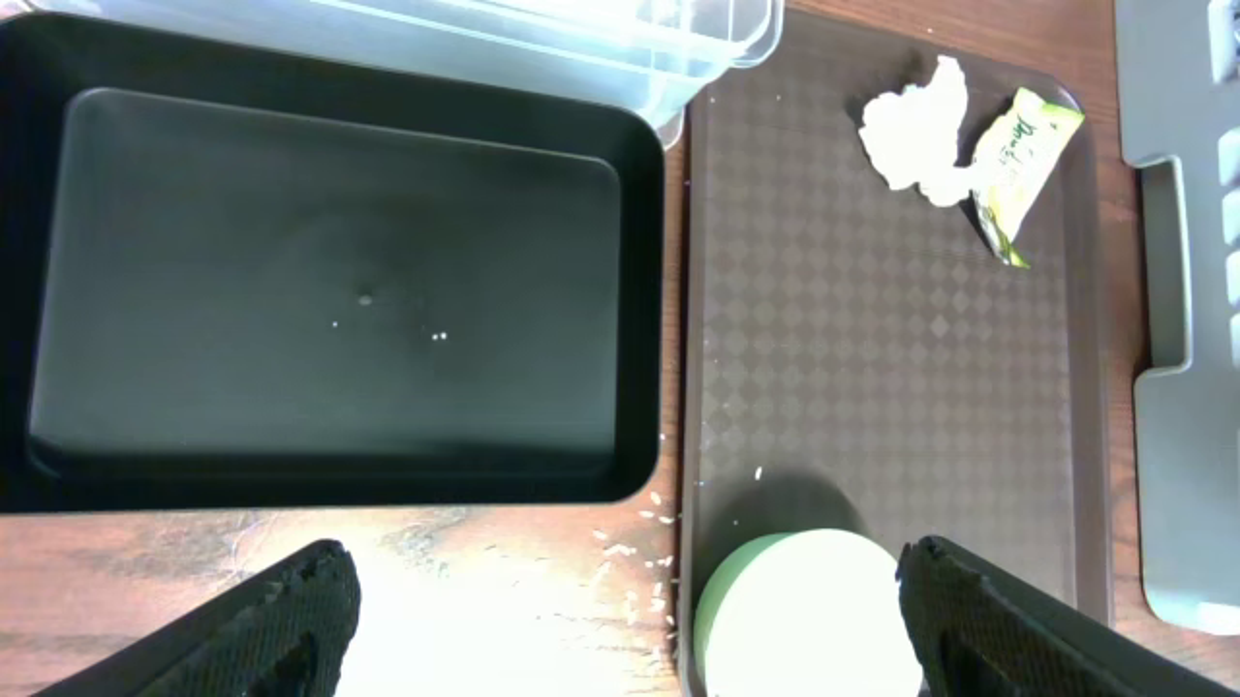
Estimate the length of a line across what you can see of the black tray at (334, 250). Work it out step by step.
True size ≈ 19.4 cm
Opposite edges: (331, 62), (331, 504)
Size in pixels = 504 - 62 = 442 px
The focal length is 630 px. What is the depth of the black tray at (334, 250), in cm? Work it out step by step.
Depth = focal length * true size / size in pixels = 630 * 19.4 / 442 = 27.7 cm
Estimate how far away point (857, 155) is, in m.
0.38
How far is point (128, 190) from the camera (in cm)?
26.8
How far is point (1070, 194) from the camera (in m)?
0.43
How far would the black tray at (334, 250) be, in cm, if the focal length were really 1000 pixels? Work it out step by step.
Depth = focal length * true size / size in pixels = 1000 * 19.4 / 442 = 43.9 cm
